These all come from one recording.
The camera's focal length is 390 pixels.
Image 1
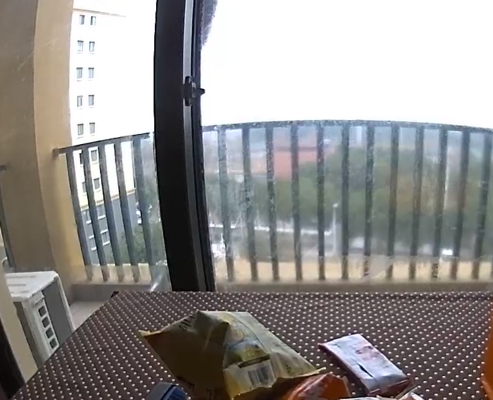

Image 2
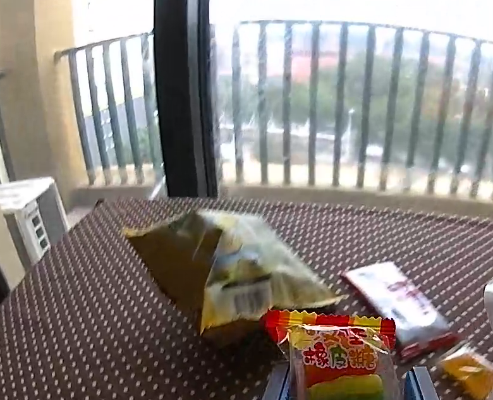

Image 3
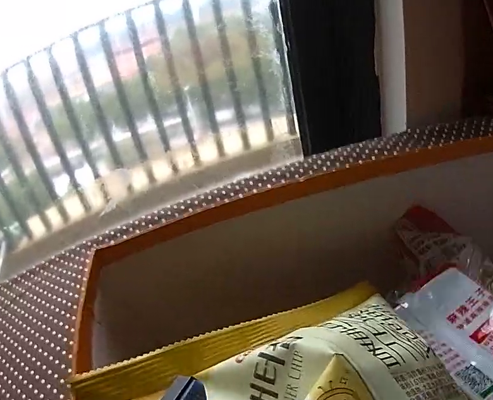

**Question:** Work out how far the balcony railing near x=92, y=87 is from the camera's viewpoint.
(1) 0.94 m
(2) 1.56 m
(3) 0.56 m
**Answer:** 3

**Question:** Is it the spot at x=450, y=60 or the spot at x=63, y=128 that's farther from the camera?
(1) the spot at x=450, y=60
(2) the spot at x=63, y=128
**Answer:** 2

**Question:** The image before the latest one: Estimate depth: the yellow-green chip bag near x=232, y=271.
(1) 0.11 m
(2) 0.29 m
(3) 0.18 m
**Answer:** 2

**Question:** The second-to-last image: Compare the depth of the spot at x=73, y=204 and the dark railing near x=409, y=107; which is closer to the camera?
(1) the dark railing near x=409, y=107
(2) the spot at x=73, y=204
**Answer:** 1

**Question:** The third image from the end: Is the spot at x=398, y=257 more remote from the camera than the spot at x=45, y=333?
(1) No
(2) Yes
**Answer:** 1

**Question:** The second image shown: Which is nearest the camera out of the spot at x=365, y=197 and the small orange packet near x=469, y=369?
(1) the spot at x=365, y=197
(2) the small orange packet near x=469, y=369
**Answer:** 2

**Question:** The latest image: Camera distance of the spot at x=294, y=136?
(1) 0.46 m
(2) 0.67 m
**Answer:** 2

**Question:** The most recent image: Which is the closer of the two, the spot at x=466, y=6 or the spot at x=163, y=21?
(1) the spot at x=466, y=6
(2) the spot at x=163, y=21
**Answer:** 1

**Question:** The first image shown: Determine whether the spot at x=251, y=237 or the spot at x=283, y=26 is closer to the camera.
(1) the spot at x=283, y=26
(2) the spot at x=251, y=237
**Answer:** 1

